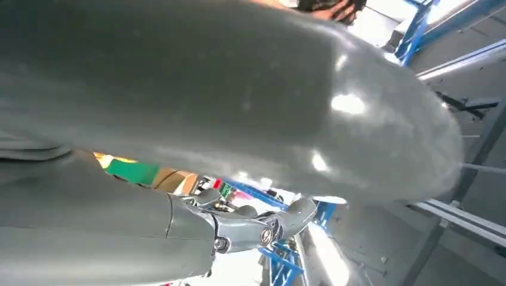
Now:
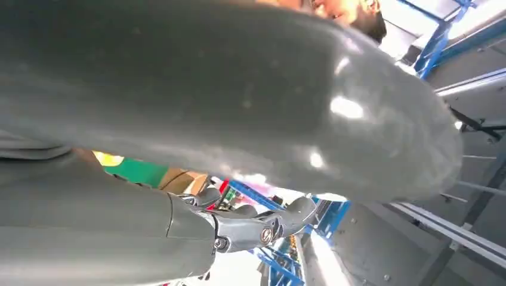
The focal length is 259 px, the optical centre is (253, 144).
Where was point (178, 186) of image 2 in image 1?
[170, 185]
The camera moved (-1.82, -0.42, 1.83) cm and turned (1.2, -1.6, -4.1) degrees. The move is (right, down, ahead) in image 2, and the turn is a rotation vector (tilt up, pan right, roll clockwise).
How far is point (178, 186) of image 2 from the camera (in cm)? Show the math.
Match in image 1: (170, 185)
Lens distortion: small
Corrected for the turn = (170, 185) rotated by (-1.2, 1.6, 4.1) degrees = (175, 184)
Disparity in x = 175 - 178 = -3 px, too small to triangulate
Estimated depth ≈ 90.1 cm
